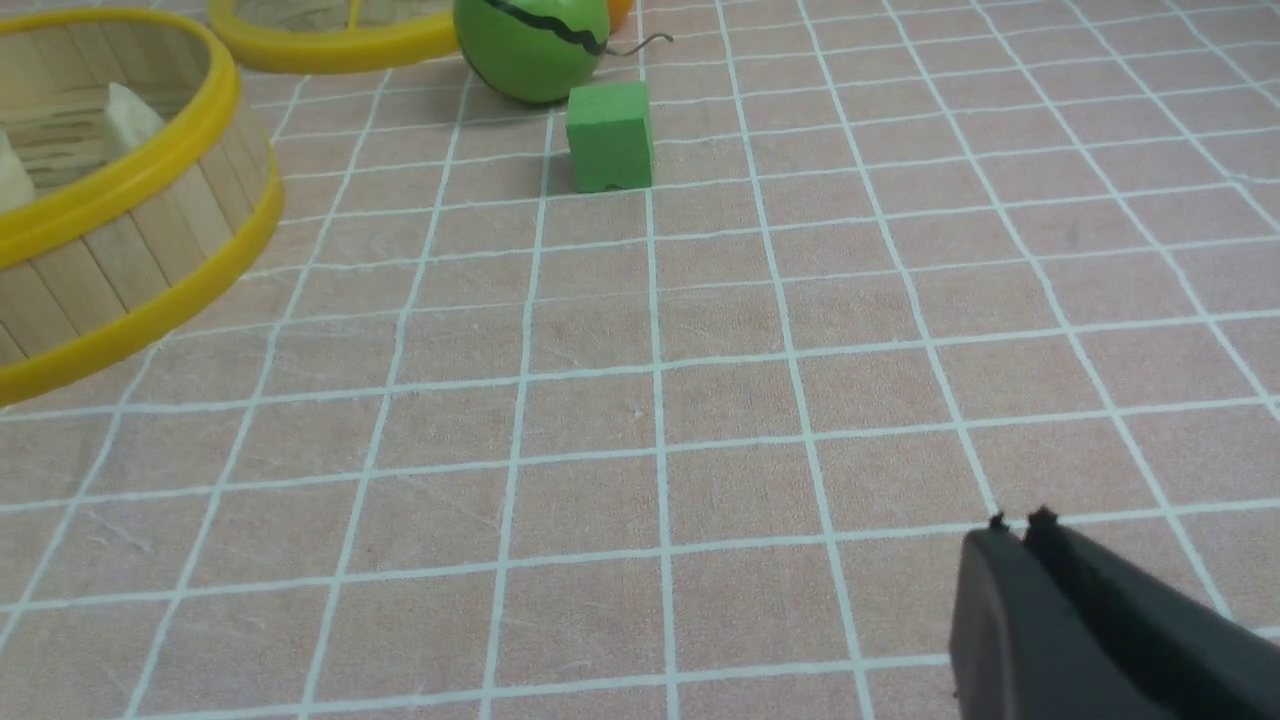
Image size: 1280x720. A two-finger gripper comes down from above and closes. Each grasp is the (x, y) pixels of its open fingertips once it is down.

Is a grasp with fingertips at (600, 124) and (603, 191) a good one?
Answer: Yes

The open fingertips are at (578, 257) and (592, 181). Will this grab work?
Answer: No

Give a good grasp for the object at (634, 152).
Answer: [[552, 159], [676, 149]]

